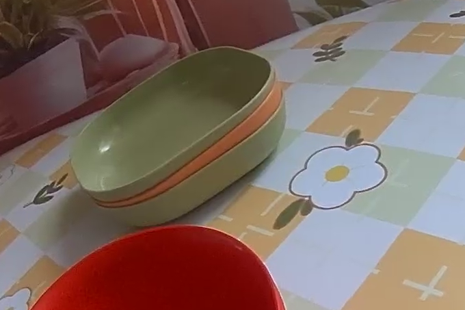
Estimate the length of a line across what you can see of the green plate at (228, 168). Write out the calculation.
Real size ≈ 11.8 cm
Edges: (124, 221), (284, 127)
Size in the image = √((284 - 124)² + (221 - 127)²) = 186 px
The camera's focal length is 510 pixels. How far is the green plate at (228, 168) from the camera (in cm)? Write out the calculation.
Distance from the camera = focal length · real size / size in the image = 510 · 11.8 / 186 = 32.4 cm
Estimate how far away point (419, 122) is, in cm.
30.6
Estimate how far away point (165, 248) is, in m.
0.190
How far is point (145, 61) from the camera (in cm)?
62.9
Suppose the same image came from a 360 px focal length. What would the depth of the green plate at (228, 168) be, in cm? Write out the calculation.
Distance from the camera = focal length · real size / size in the image = 360 · 11.8 / 186 = 22.8 cm
